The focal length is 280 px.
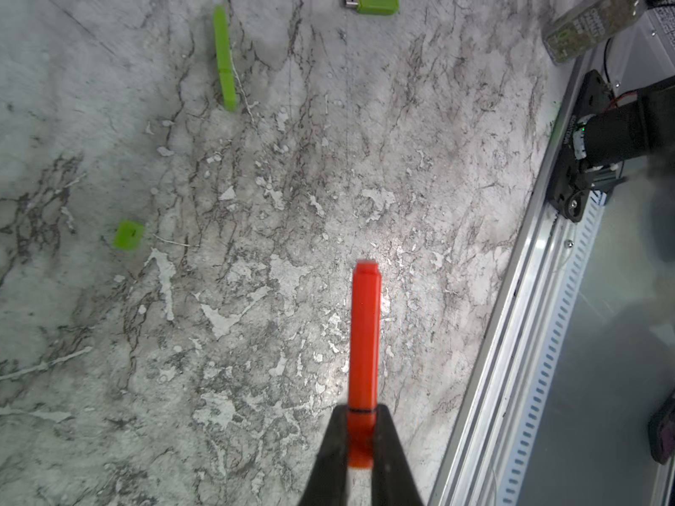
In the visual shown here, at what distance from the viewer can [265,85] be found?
0.229 meters

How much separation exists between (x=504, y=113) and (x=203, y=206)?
0.337 m

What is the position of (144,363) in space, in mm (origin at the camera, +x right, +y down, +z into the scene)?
(-130, 71, 199)

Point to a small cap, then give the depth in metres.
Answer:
[128,235], 0.185 metres

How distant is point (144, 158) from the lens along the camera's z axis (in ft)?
0.658

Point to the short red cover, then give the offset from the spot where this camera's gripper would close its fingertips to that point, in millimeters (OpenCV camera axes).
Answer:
(360, 442), offset (0, -5, -20)

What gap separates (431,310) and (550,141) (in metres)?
0.273

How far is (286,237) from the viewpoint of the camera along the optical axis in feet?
0.769

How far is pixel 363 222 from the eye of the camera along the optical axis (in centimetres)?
25.9

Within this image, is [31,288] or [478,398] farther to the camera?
[478,398]

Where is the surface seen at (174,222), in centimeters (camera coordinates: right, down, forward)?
(-11.4, -2.0, 20.7)

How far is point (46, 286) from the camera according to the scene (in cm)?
18.2

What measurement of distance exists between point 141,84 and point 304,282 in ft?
0.559

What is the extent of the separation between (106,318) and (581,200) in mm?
508

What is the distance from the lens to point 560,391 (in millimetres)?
357

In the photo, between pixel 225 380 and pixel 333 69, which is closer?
pixel 225 380

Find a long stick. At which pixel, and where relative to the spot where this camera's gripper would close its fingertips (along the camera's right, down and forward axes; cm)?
(224, 57), offset (-8.3, -17.9, 10.9)

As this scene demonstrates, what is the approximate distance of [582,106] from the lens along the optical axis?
358mm

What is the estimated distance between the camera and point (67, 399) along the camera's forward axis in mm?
185

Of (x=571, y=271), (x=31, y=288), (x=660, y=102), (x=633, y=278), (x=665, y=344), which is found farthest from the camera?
(x=665, y=344)
